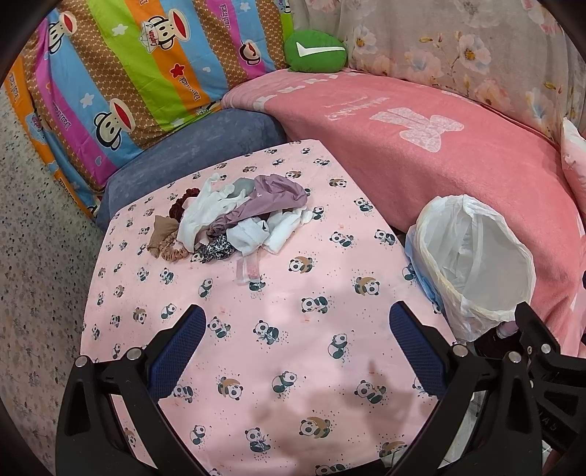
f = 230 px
Find the depth of the surface at [361, 344]. Round it.
Answer: 25 cm.
Depth comparison between the pink panda-print tablecloth seen at [293, 366] and the surface at [330, 233]: which is farther?
Answer: The surface at [330, 233].
I need the actual distance from the pink panda-print tablecloth seen at [293, 366] to the surface at [214, 184], not the on-screen one. Round it.
Answer: 42 cm.
camera to the surface at [321, 149] distance pls
Round it.
Answer: 53 cm.
Is the surface at [492, 253] or is the surface at [214, 184] the farther one from the camera?
Answer: The surface at [214, 184].
